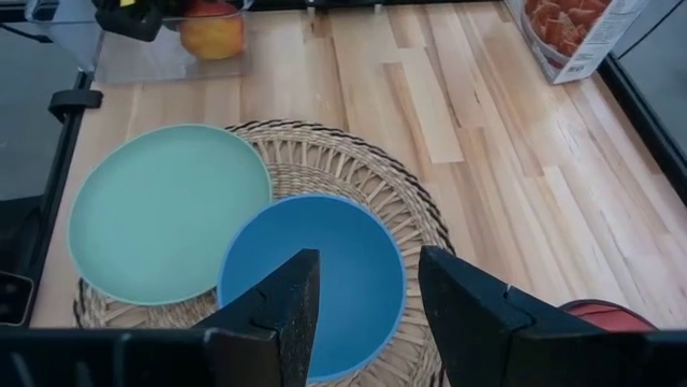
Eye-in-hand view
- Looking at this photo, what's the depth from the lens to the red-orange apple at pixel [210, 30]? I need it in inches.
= 17.3
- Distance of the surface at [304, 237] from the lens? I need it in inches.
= 13.4
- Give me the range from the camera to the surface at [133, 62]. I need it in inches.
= 17.6
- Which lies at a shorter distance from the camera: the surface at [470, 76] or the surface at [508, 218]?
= surface at [508, 218]
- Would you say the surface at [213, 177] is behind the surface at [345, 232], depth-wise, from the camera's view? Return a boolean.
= True
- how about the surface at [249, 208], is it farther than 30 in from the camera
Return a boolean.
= False
